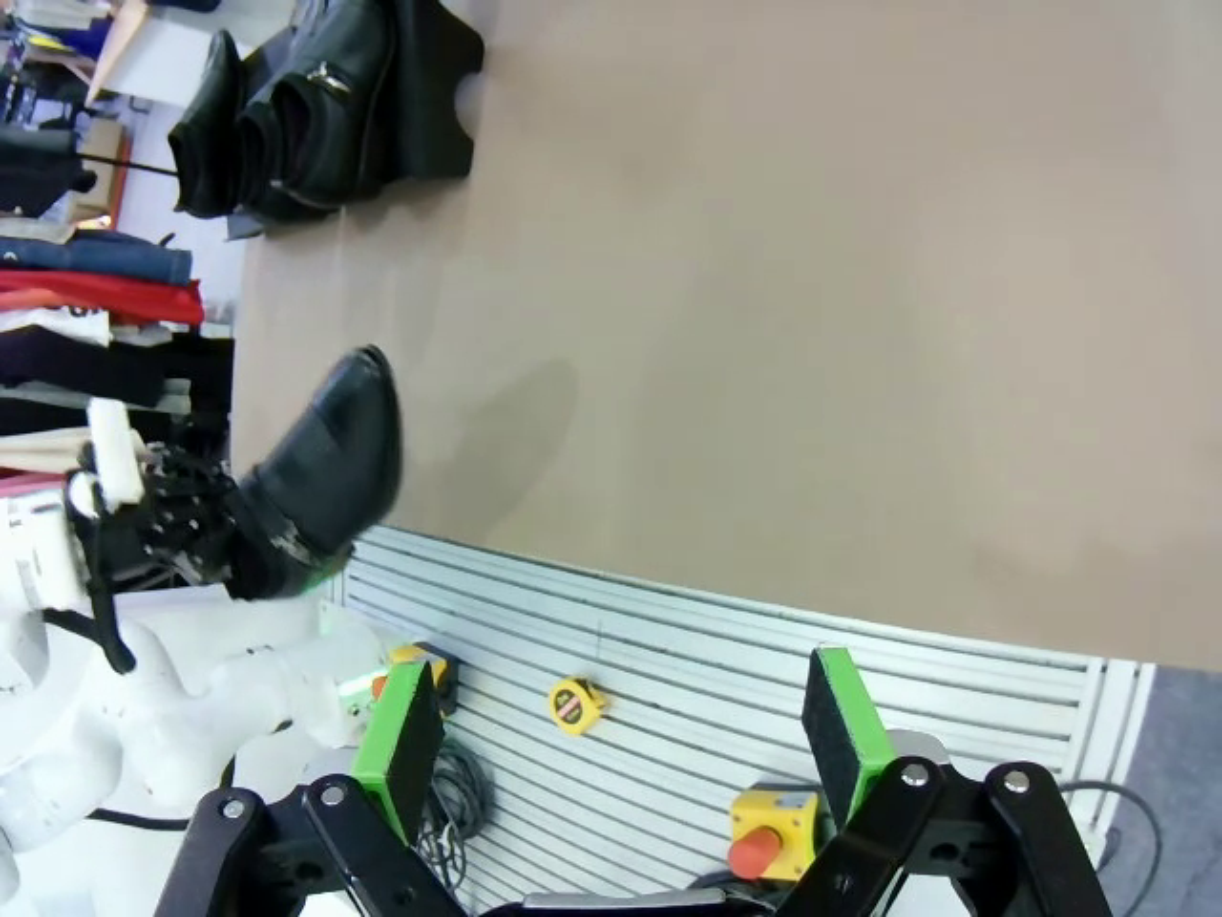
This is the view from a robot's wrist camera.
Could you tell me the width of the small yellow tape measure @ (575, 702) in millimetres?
I'd put it at 58 millimetres.
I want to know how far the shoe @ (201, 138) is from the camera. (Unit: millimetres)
Approximately 683 millimetres.
